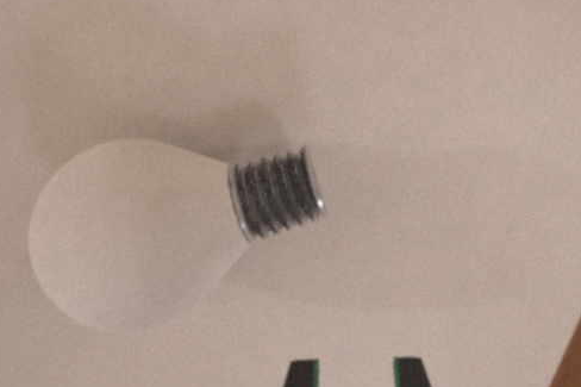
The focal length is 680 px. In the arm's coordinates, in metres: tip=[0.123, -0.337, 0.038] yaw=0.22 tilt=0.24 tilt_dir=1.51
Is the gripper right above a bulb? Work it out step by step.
Bulb: at (158, 226)
Going straight down, the gripper lands at: (335, 220)
Gap right in the image ≈ -0.051 m
Gap up in the image ≈ 0.021 m
Image right, in the arm's axes = (cos(yaw), sin(yaw)) = (cos(0.22), sin(0.22)) = (0.976, 0.218)
Image up, in the arm's axes = (-sin(yaw), cos(yaw)) = (-0.218, 0.976)
Move = gap right × image right + gap up × image up = -0.051 × (0.976, 0.218) + 0.021 × (-0.218, 0.976) = (-0.054, 0.009) m
New position = tip + move = (0.123, -0.337) + (-0.054, 0.009) = (0.069, -0.328) m
Length of the move = √((-0.054)² + 0.009²) = 0.055 m
Lined up (within 0.02 m)? 0.055 ≥ 0.02, so no
